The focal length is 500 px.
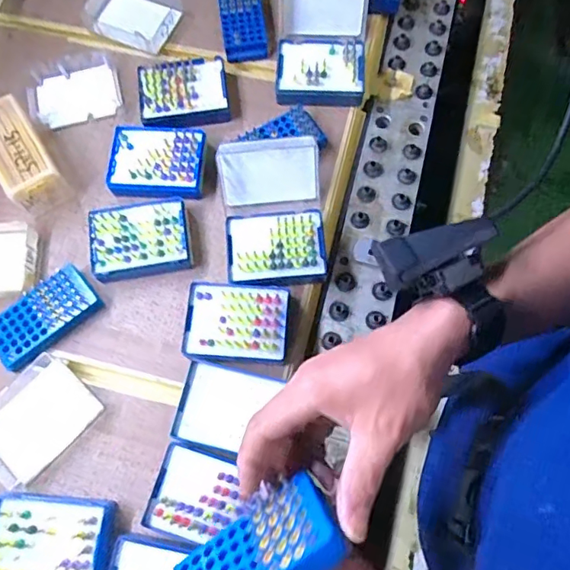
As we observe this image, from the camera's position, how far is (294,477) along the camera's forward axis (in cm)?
33.4

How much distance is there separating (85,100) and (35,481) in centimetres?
45.0

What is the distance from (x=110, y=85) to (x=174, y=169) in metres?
0.16

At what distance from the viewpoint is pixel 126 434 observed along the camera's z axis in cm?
50.8

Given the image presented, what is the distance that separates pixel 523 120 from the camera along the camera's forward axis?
141.7 centimetres

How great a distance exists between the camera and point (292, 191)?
56.8cm

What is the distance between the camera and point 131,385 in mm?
522

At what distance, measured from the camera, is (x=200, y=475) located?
470mm

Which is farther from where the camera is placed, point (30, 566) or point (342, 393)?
point (30, 566)

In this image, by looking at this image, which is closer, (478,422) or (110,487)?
(478,422)

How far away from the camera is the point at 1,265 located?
1.790 feet

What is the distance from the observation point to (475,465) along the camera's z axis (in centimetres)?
36.2

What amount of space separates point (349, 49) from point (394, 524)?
1.838 ft

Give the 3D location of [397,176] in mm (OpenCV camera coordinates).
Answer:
(137, -132, 603)

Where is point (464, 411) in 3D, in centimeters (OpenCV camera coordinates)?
(15.9, 11.2, 44.0)

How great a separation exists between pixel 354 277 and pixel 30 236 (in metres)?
0.37

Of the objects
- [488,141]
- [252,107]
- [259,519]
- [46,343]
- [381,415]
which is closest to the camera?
[381,415]

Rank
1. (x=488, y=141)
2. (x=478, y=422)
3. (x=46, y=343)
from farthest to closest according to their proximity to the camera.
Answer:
(x=488, y=141), (x=46, y=343), (x=478, y=422)

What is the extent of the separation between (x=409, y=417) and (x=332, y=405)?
45mm

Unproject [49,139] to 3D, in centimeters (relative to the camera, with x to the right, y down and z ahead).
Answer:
(-28.8, -17.8, 60.9)

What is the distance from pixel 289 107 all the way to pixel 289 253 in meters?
0.20

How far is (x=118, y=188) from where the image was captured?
1.889ft

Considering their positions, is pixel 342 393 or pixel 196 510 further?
pixel 196 510
